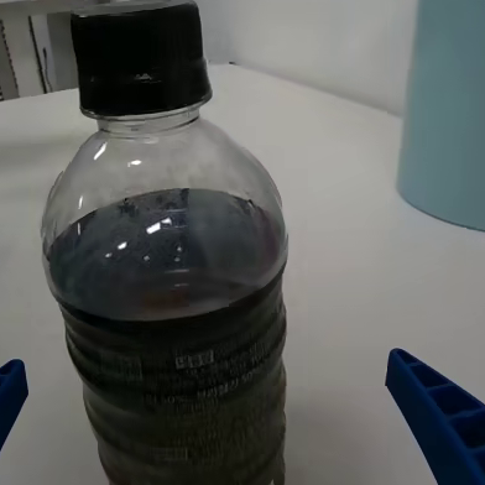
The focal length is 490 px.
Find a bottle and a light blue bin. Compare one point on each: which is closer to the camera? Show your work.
Bottle: at (165, 261), depth ≈ 11.1 cm
Light blue bin: at (453, 151), depth ≈ 34.8 cm
Depths: 11.1 < 34.8
Closer to the camera: bottle
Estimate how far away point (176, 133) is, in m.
0.115
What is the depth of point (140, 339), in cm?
11.7
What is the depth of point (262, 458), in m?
0.155
